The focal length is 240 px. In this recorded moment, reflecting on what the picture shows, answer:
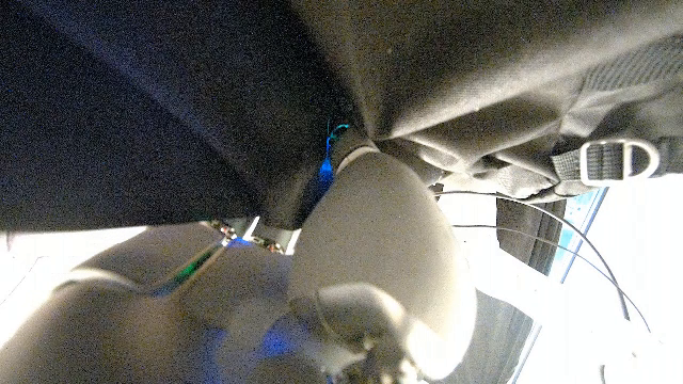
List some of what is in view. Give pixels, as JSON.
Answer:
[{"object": "strap buckle", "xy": [619, 160]}]

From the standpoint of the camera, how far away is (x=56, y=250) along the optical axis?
44.0cm

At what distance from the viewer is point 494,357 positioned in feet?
5.942
